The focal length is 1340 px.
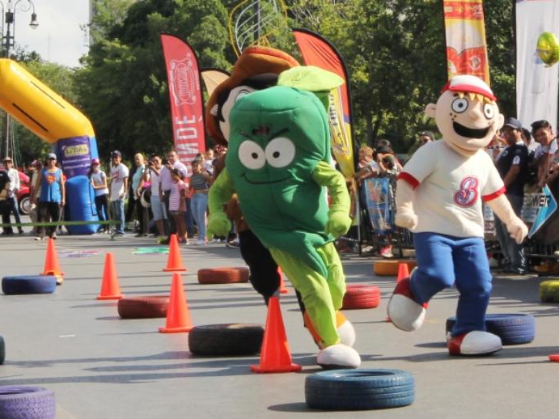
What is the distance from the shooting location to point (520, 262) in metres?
16.8

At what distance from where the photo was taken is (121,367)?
9.40m

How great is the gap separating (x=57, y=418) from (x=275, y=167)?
243 cm

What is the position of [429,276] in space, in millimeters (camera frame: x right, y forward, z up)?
(1014, 9065, -452)

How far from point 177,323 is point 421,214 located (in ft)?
10.1

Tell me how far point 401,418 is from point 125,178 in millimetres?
26156

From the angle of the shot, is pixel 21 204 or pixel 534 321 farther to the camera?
pixel 21 204

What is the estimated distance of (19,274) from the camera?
65.7 feet

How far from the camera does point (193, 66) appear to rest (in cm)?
3182

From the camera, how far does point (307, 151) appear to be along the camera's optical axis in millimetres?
8779

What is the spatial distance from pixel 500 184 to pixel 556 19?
10239 mm

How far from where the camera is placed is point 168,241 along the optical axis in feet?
93.1

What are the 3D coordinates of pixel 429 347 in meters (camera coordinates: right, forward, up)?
(1.12, 9.96, -1.03)

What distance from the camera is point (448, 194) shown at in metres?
9.30

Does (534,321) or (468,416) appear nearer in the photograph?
(468,416)

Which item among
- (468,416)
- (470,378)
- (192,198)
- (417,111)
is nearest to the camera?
(468,416)

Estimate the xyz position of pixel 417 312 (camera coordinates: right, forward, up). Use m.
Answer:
(0.94, 9.18, -0.71)

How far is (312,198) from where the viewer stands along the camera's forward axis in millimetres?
8888

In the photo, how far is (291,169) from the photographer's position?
28.8 ft

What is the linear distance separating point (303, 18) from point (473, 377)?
6252cm

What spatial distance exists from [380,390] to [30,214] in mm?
31330

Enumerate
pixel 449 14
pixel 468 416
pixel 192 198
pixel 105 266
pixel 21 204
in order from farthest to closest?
pixel 21 204 > pixel 192 198 > pixel 449 14 > pixel 105 266 > pixel 468 416

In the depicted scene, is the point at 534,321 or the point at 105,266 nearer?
the point at 534,321
